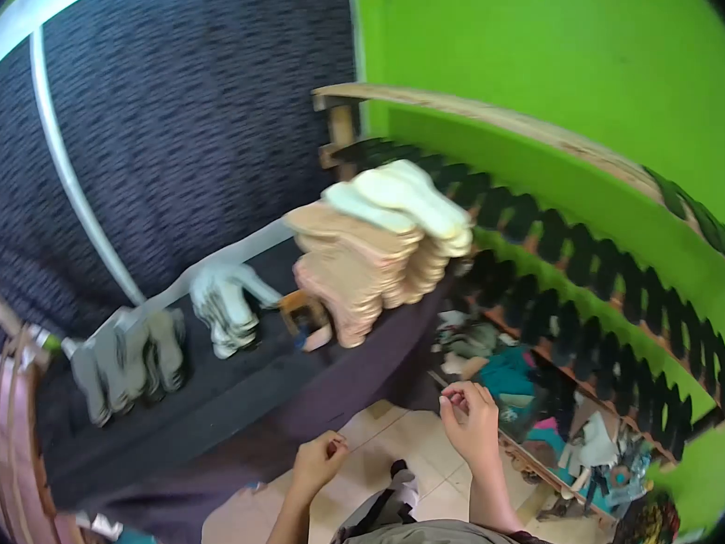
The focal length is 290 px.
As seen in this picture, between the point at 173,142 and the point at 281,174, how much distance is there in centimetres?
40.4

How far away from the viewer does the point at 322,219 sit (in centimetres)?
56.4

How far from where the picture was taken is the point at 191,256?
0.856 meters

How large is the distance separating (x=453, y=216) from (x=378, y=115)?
2.676ft

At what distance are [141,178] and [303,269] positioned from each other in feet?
1.858

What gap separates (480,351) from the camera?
82.9 centimetres

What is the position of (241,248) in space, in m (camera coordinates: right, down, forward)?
(-0.416, -0.080, 0.926)

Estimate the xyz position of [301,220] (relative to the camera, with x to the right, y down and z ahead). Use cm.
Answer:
(-12.5, -10.6, 57.4)

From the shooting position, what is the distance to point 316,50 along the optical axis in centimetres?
75.0

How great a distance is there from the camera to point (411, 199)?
562 mm

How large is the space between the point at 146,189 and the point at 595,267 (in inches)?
45.65

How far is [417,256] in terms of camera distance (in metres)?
0.622

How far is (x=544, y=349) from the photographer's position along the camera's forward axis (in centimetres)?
56.8

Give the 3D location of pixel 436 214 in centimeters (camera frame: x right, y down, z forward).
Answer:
(14.5, -11.3, 54.2)

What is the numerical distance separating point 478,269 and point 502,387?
0.368 meters

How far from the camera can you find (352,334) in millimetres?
604

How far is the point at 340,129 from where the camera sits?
94.4 centimetres

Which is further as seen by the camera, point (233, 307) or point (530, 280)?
point (530, 280)

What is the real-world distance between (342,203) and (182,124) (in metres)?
0.563
